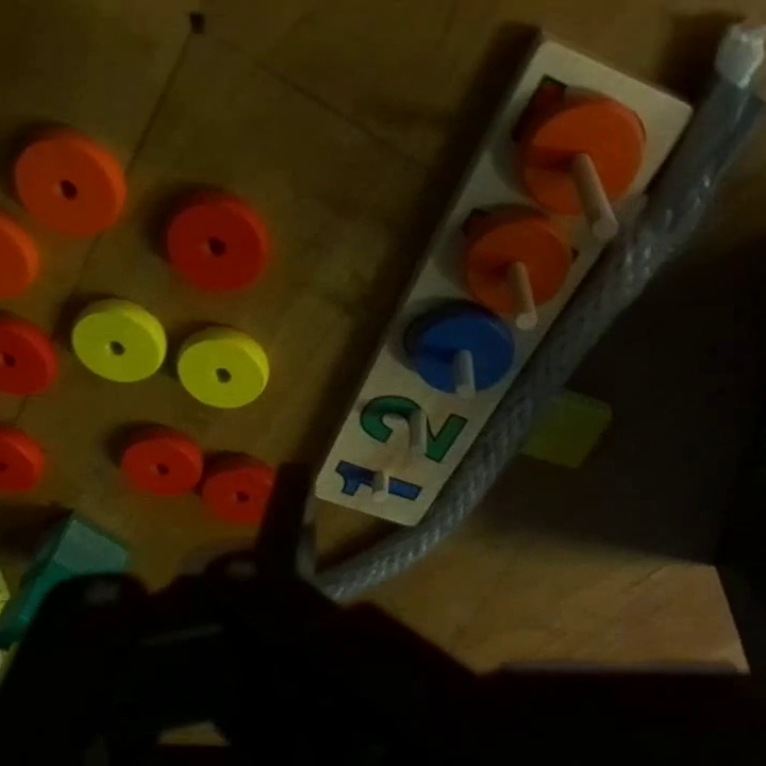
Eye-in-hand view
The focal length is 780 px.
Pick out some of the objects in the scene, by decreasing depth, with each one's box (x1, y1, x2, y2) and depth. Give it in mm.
orange ring: [201, 454, 274, 524], 365 mm
orange ring: [119, 427, 203, 496], 358 mm
green block: [520, 392, 612, 468], 325 mm
yellow block: [71, 299, 167, 382], 318 mm
yellow block: [177, 328, 269, 409], 318 mm
orange ring: [166, 193, 270, 290], 287 mm
blue ring: [404, 301, 514, 393], 284 mm
orange ring: [14, 129, 127, 237], 275 mm
orange ring: [466, 206, 572, 315], 257 mm
wooden number peg board: [315, 37, 692, 524], 234 mm
orange ring: [520, 96, 646, 215], 232 mm

